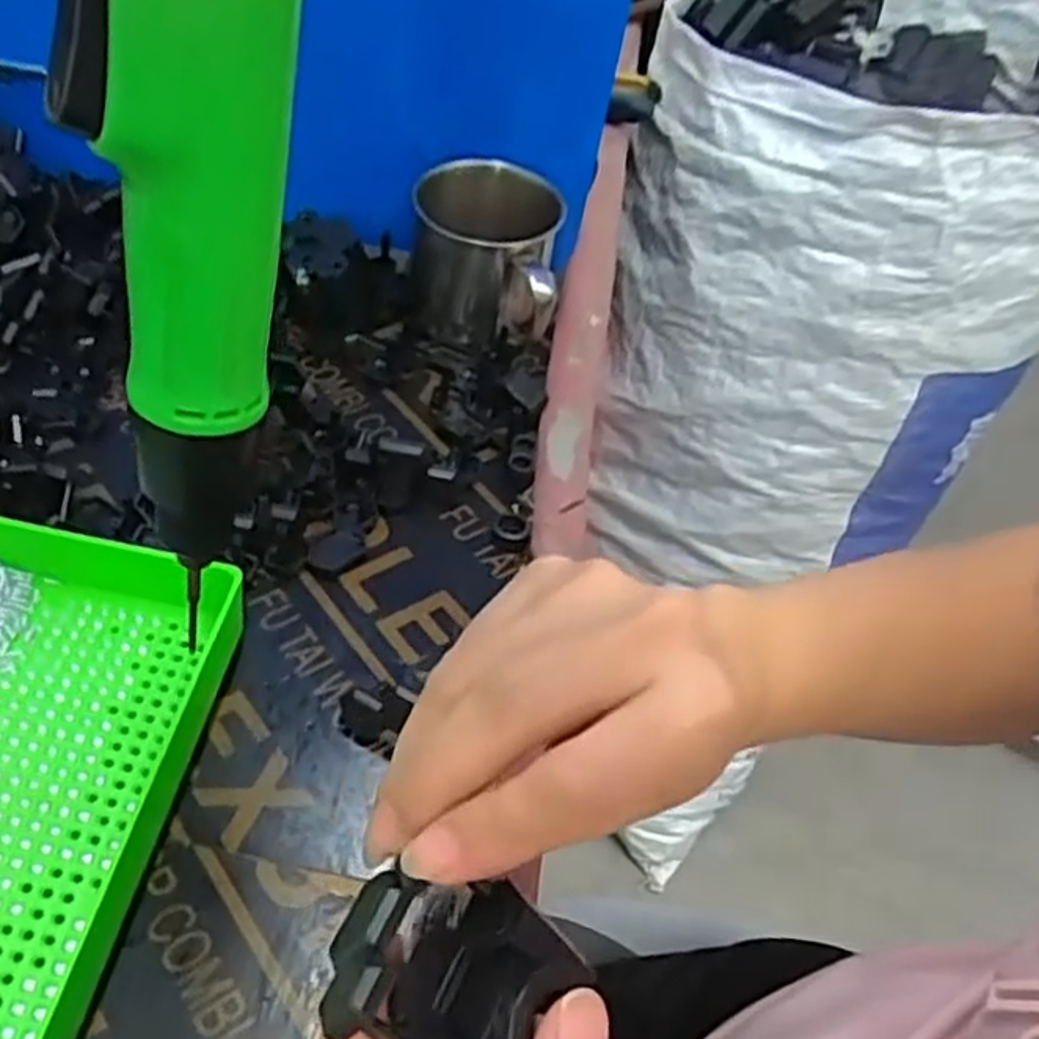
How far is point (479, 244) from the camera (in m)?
0.45
